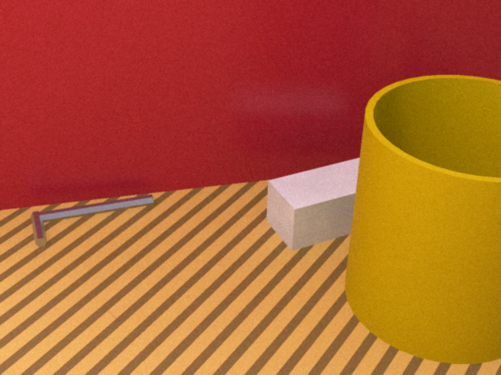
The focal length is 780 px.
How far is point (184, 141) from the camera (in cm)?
38.4
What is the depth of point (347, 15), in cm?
36.8
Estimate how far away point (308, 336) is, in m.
0.313
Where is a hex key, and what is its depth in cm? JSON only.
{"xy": [82, 212], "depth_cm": 37.6}
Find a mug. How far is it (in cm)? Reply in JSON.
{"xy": [430, 219], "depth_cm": 27.1}
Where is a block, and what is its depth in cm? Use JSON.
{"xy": [313, 204], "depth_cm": 35.0}
